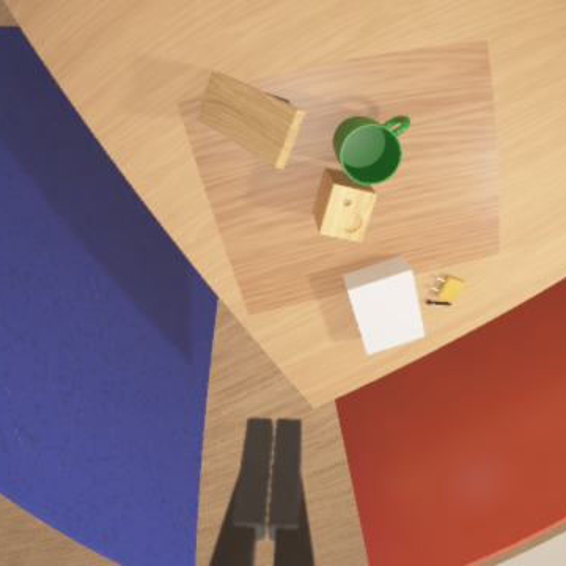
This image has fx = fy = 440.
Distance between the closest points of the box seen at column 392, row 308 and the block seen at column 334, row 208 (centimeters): 8
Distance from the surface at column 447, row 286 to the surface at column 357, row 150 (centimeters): 27
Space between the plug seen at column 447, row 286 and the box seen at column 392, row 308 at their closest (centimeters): 3
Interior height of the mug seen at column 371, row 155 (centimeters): 6
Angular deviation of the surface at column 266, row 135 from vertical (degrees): 39
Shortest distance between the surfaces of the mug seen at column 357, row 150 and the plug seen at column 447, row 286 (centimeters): 21
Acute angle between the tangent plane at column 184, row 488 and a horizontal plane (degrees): 90
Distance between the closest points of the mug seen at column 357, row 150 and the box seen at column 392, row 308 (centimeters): 15
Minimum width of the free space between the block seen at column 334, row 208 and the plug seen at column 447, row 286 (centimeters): 17
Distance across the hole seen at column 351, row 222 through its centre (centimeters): 3
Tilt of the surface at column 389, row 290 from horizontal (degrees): 0
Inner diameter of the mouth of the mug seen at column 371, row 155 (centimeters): 7
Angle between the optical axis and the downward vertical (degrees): 31
